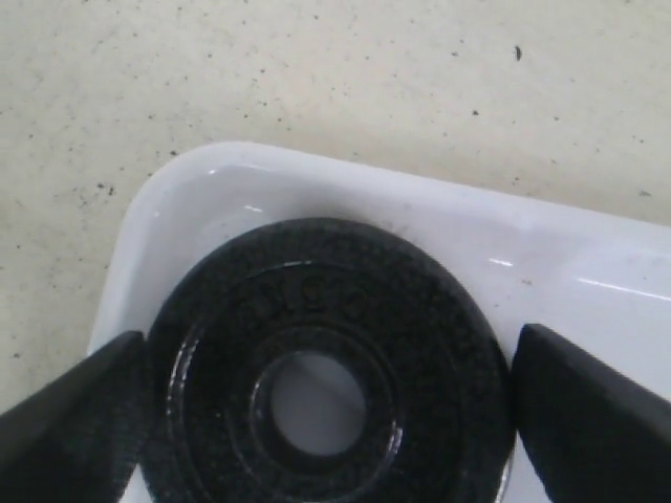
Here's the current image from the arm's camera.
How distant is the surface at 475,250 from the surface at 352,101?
About 1.9in, straight-line.
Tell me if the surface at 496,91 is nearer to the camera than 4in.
no
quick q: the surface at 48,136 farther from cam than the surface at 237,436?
yes
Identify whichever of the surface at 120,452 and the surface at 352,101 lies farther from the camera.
That would be the surface at 352,101.
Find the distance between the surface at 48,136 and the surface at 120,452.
It comes to 3.4in.
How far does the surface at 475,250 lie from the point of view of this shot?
Roughly 4.9in from the viewpoint.
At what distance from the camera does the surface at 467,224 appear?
The surface at 467,224 sits about 4.9in away.
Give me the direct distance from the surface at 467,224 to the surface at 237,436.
Approximately 2.8in.
